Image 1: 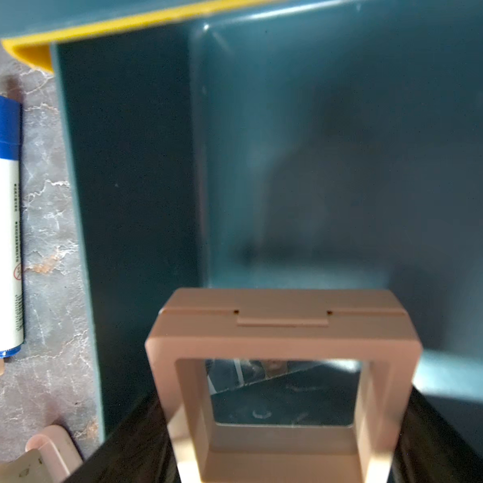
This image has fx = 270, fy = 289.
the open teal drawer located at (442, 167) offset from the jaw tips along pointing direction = 37mm
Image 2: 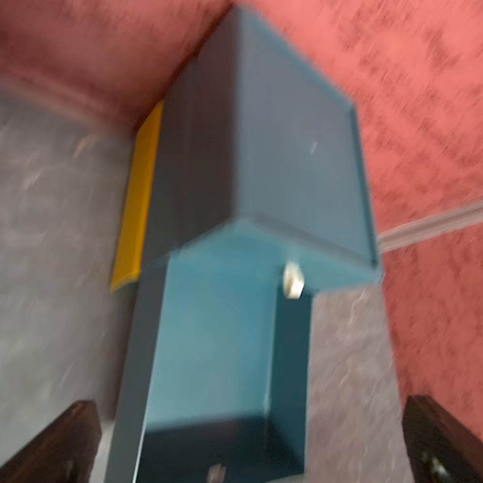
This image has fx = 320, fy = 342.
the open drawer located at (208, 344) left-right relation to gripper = left
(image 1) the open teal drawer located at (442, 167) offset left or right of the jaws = 59mm right
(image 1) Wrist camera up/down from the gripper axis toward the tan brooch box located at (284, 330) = up
